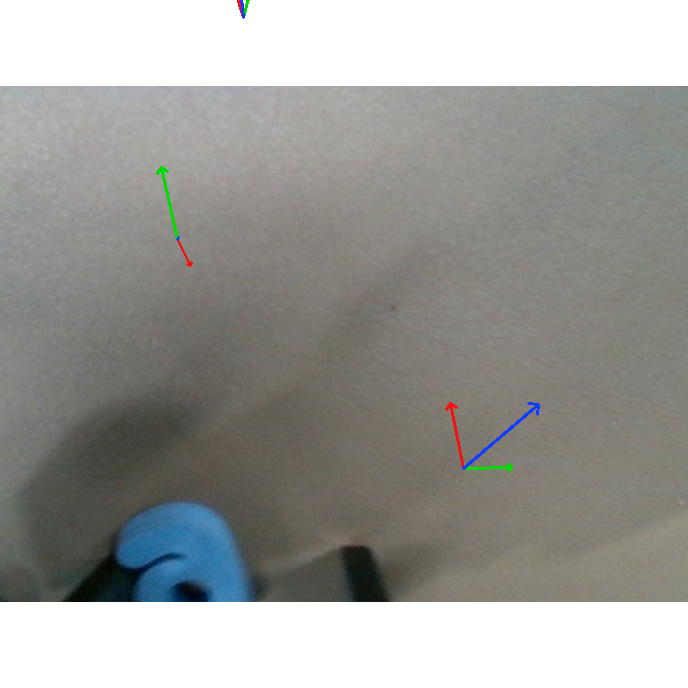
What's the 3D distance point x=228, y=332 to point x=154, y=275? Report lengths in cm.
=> Approximately 1.8 cm
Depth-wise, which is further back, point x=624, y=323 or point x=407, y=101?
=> Point x=624, y=323
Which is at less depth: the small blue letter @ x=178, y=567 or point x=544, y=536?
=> The small blue letter @ x=178, y=567
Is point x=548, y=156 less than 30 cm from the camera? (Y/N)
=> Y
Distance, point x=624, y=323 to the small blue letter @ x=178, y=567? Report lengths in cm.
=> Approximately 10.5 cm
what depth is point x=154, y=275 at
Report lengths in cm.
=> Approximately 12.4 cm
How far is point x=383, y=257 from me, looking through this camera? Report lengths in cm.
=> Approximately 12.8 cm
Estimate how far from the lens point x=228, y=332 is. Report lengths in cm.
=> Approximately 13.0 cm
